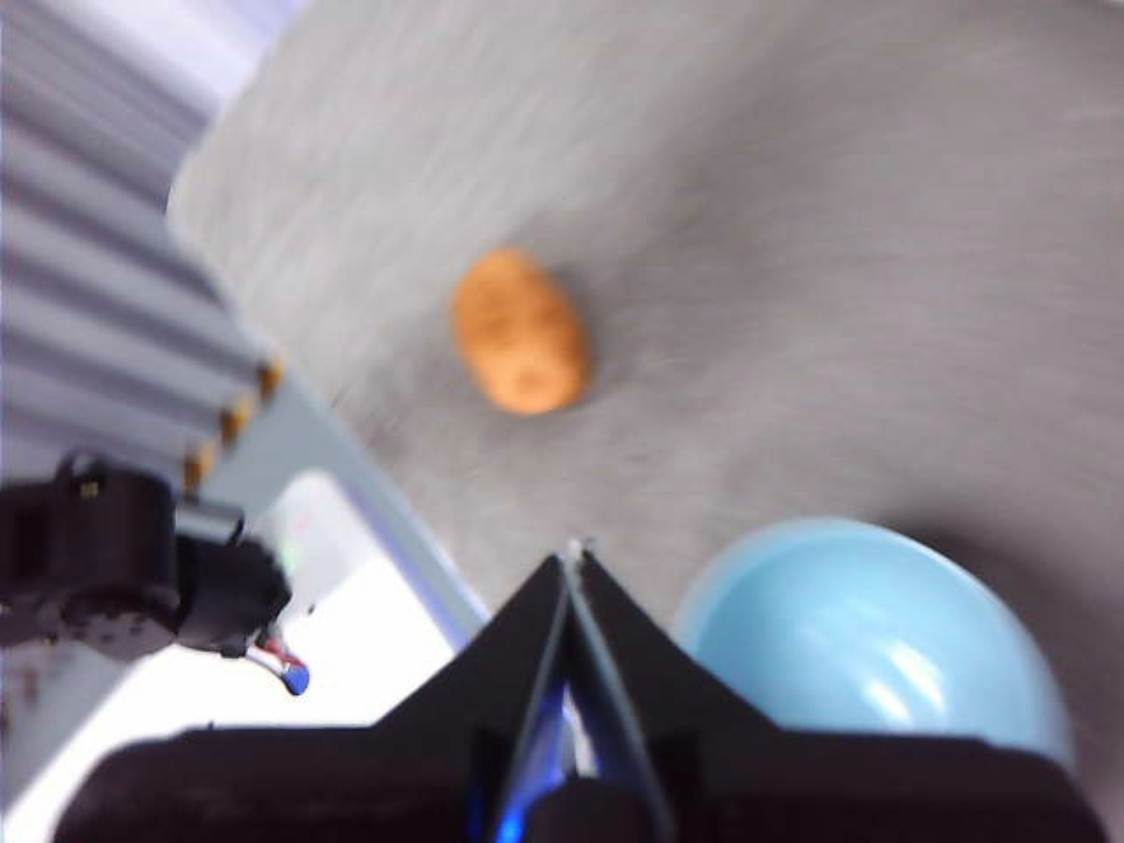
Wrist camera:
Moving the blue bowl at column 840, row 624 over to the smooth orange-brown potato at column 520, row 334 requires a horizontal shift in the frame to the left.
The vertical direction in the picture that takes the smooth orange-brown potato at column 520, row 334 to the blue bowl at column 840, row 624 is down.
